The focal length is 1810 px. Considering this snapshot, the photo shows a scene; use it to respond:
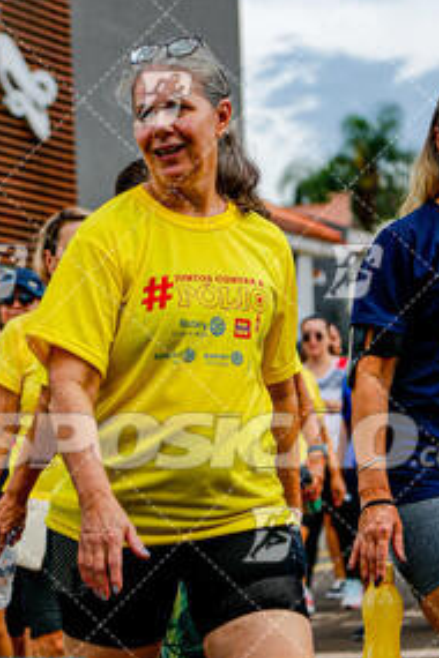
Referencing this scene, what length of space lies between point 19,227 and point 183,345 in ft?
51.3

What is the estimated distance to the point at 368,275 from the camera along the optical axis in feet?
14.7

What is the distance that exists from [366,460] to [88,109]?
56.7 feet

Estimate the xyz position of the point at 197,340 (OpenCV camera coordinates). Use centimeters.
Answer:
(-5, 2, 390)

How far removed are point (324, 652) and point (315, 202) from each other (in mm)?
52599

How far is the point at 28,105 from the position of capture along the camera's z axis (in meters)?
19.5

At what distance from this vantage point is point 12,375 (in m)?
6.33

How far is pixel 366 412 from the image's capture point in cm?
434

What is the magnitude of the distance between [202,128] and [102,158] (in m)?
17.6

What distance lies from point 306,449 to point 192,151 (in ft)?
23.6

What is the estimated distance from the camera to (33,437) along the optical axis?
447cm

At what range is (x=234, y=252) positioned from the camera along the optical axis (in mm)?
4034

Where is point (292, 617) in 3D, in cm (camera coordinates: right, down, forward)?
(15, 60, 378)

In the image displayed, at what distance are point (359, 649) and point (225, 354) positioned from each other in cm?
649

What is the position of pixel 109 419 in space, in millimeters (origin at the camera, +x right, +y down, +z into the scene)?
(-241, 198, 3966)

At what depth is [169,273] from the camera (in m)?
3.91

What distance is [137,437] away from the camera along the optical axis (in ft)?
12.9

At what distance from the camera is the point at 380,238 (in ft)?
14.8

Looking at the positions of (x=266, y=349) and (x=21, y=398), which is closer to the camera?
(x=266, y=349)

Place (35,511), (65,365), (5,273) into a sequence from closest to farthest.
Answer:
(65,365), (35,511), (5,273)

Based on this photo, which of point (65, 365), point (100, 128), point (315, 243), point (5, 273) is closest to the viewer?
point (65, 365)

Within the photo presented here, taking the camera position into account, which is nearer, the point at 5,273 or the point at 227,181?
the point at 227,181

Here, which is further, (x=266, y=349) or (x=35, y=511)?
(x=35, y=511)
